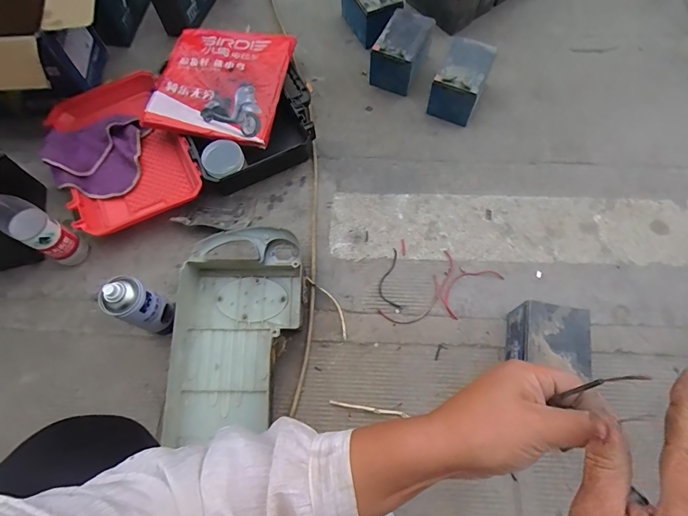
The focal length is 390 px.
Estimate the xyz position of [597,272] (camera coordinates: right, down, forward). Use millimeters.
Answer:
(493, 29, 756)

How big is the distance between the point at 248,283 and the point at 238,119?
1.155ft

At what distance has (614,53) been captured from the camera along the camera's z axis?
101.0 centimetres

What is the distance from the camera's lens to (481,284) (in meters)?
0.75

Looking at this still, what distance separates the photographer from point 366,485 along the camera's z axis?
274 mm

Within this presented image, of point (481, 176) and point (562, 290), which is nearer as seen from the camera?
point (562, 290)

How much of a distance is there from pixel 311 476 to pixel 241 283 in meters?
0.50

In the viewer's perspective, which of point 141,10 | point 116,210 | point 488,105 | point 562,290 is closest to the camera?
point 562,290

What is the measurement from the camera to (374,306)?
0.74 metres

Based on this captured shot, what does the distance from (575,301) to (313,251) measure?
51.1 centimetres

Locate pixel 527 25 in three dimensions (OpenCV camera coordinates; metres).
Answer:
(0.495, -0.625, 1.045)

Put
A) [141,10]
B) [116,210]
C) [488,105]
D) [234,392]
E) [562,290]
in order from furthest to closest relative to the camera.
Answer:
[141,10] → [488,105] → [116,210] → [562,290] → [234,392]

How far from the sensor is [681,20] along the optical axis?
1.00 metres

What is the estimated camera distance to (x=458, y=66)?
2.764ft

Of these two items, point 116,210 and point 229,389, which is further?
point 116,210

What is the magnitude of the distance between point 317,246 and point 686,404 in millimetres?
637

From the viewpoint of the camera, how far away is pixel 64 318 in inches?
30.10

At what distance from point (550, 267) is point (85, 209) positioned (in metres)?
0.95

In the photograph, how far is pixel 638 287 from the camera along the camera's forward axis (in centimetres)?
74.6

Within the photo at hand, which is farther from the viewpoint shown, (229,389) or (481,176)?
(481,176)

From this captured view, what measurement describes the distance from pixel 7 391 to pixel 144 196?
44.6 centimetres

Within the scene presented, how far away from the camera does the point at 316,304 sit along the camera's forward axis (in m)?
0.74

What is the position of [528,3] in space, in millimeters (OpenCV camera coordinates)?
(514, -708, 1082)
